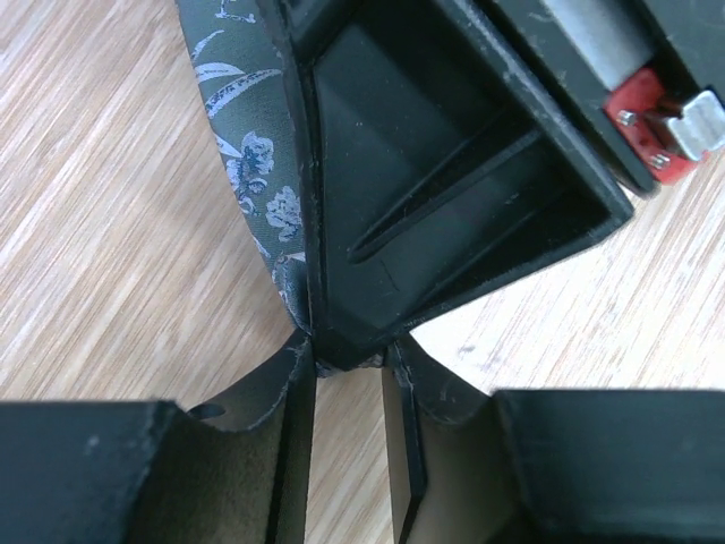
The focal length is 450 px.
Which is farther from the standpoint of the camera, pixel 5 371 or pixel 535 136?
pixel 5 371

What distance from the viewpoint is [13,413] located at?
3.4 cm

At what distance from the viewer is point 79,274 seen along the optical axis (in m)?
0.153

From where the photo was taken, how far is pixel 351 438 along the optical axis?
0.506 feet

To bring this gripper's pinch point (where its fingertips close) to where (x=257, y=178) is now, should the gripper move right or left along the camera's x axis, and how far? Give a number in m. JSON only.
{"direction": "left", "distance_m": 0.032}

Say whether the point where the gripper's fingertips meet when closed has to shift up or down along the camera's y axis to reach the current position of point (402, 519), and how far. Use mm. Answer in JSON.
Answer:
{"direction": "down", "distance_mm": 29}

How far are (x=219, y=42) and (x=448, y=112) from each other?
0.110 meters

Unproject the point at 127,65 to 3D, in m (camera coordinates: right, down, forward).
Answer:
(-0.085, -0.076, 0.159)

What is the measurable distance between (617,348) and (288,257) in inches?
4.84

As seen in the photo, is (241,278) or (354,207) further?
(241,278)

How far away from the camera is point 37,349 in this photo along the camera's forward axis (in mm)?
151

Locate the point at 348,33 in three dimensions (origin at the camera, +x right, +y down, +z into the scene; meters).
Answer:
(-0.002, -0.039, 0.071)

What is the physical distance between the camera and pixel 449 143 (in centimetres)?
8.1

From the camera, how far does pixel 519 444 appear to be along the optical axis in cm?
3.6

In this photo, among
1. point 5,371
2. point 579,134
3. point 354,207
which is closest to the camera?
point 579,134

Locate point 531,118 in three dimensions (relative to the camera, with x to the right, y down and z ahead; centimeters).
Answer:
(2.6, -2.4, 6.8)

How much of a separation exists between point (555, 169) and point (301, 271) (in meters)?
0.088

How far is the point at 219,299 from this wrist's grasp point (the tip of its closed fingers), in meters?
0.048

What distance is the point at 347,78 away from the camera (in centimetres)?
7.6

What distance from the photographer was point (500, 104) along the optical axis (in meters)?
0.075

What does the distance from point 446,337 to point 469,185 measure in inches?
3.49

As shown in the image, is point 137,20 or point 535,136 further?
point 137,20

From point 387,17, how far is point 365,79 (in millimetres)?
10

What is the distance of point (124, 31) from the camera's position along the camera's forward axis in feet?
0.525

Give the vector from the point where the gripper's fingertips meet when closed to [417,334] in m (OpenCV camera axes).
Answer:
(0.022, 0.003, 0.009)

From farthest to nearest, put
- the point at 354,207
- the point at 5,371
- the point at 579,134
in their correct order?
the point at 5,371 > the point at 354,207 > the point at 579,134

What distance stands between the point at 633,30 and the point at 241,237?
0.127m
